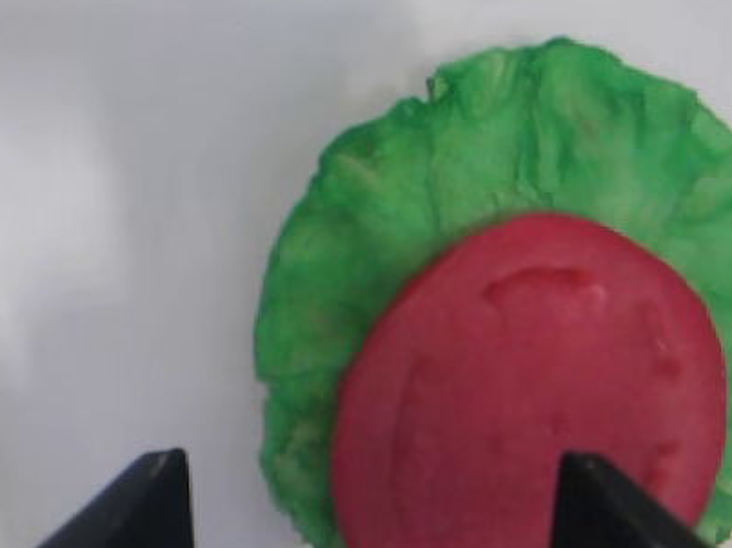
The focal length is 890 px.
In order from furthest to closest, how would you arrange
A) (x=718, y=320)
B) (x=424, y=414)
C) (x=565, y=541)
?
(x=718, y=320) → (x=424, y=414) → (x=565, y=541)

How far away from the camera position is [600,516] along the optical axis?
0.099 m

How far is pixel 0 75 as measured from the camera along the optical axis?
15.5 centimetres

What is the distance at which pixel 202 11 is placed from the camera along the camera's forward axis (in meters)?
0.162

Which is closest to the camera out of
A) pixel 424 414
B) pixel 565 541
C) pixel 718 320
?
pixel 565 541

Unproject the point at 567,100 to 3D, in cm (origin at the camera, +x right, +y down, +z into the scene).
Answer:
(3.7, -3.2, 16.2)

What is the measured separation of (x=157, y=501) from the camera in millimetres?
101

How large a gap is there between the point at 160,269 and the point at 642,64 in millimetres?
108

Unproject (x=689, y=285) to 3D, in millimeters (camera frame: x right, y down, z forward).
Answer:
(61, 2, 169)

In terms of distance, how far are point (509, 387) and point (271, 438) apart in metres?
0.043

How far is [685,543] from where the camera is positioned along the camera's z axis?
0.091m

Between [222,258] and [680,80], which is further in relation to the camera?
[680,80]

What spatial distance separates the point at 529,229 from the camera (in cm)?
15.6

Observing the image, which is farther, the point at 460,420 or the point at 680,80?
the point at 680,80

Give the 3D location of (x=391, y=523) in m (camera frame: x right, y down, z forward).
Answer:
(0.004, 0.043, 0.154)

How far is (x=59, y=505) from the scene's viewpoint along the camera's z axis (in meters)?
0.170

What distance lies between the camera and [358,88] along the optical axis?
6.81 inches

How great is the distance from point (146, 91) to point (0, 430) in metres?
0.068

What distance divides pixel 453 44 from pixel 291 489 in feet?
0.300

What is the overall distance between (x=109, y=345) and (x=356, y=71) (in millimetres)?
70

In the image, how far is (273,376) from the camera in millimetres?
156

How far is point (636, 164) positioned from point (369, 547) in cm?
8.6

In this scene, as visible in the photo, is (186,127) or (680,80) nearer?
(186,127)
